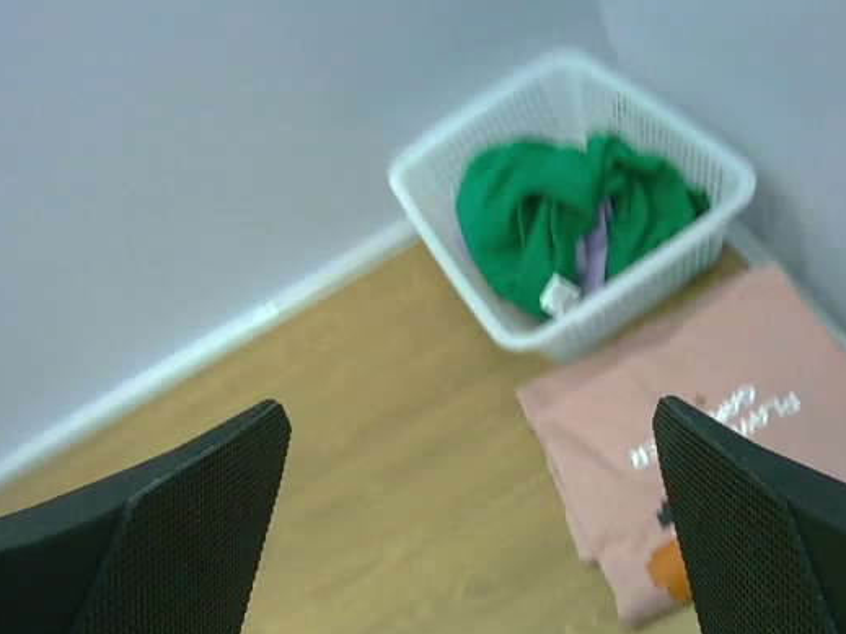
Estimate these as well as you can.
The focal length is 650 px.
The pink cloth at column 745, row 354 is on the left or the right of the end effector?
Right
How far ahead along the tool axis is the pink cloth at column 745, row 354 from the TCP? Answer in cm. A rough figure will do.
25 cm
